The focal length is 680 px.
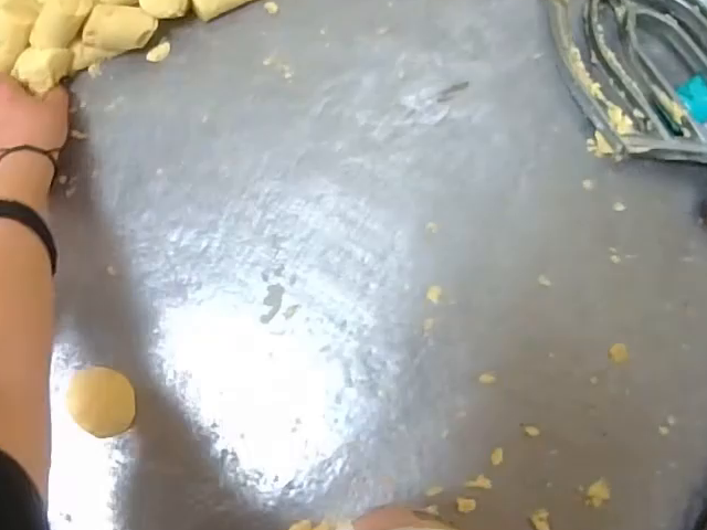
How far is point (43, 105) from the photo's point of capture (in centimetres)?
48.8

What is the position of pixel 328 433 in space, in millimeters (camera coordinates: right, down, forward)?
(-18, 130, 516)

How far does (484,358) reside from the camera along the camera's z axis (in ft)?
1.76

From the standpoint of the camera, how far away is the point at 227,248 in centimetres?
53.6

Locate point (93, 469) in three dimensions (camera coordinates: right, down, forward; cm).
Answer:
(-20.5, 15.8, 49.2)

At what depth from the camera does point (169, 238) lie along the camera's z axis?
0.53 m

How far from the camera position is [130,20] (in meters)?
0.52

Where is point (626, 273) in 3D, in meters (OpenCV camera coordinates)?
(0.240, 0.000, 0.569)

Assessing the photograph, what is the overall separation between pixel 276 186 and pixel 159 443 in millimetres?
227

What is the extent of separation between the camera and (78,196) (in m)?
0.54

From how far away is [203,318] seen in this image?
0.53 metres

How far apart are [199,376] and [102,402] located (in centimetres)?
7.9

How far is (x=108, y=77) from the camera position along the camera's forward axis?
56.1 centimetres

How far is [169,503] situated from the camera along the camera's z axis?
50.1 cm
